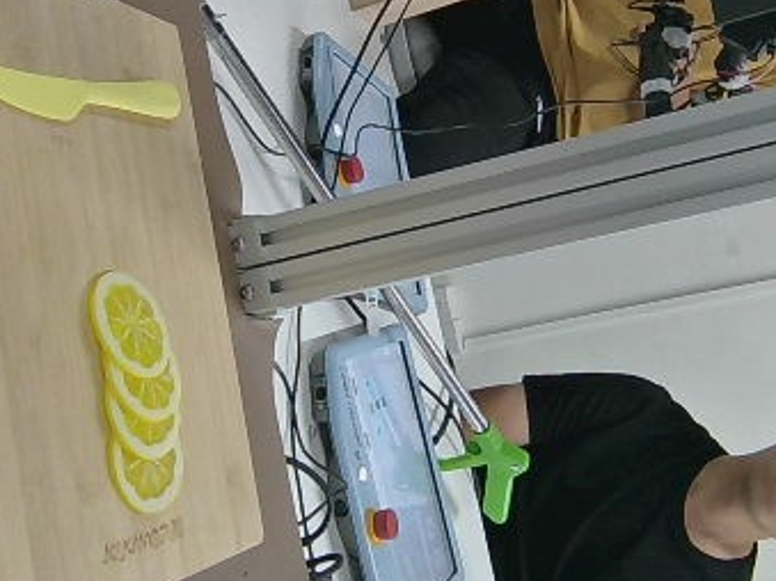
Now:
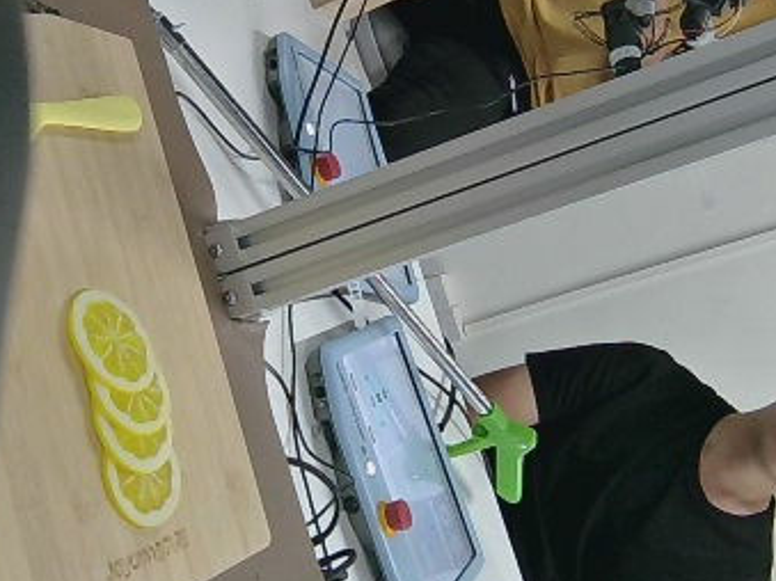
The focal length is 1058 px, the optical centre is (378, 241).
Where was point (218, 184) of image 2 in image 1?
[245, 177]
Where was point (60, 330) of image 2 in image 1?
[82, 309]
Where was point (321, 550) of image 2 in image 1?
[308, 552]
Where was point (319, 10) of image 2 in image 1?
[357, 12]
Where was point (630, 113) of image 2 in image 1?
[658, 154]
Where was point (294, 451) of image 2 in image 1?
[290, 450]
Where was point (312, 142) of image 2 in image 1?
[338, 144]
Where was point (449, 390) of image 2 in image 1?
[447, 403]
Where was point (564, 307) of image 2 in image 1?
[565, 331]
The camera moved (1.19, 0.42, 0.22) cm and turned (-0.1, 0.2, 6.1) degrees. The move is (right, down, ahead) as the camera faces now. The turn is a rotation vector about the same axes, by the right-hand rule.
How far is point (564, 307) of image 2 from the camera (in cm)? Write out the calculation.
Match in image 1: (565, 331)
Lens distortion: small
Without the rotation = (565, 331) rotated by (0.1, -0.2, -6.1) degrees = (570, 309)
Disparity in x = 570 - 564 = 6 px, too small to triangulate
Depth: about 257.1 cm
